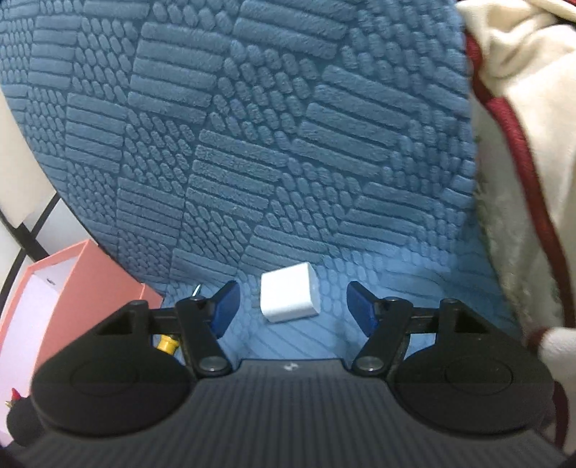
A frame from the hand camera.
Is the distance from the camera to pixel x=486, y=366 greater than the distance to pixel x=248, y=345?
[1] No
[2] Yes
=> 1
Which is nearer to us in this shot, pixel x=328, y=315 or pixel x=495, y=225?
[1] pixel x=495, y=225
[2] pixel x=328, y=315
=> 1
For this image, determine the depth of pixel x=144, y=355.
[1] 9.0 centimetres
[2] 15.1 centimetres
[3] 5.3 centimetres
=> 3
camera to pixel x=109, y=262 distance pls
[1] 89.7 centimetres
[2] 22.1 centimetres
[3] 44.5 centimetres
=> 2
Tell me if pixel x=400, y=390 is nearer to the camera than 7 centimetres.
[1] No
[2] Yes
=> 2
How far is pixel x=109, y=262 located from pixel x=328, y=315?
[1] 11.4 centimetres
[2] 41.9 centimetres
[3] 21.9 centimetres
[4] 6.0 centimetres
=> 3
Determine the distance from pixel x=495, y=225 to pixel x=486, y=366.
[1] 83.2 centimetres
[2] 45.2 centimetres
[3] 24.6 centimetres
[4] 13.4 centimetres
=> 4
